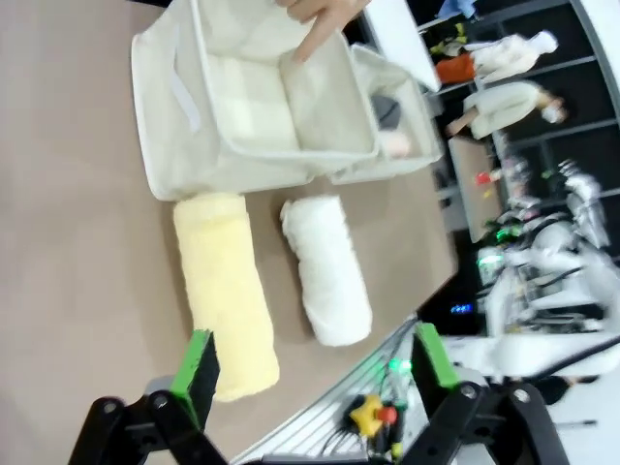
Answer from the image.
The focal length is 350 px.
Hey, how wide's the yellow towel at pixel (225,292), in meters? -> Just about 0.077 m.
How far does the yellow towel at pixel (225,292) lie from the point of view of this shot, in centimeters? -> Depth: 33.0 cm.
